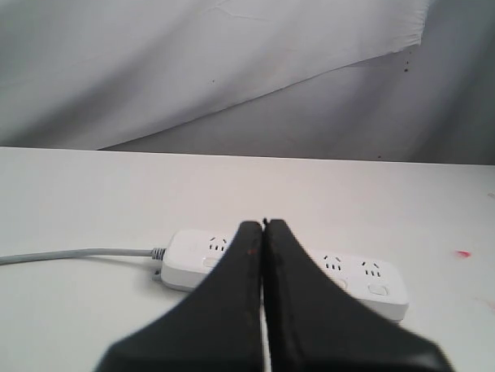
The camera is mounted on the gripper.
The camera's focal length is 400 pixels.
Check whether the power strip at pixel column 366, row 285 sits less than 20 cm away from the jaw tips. No
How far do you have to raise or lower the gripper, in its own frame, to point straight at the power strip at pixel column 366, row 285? 18.6 cm down
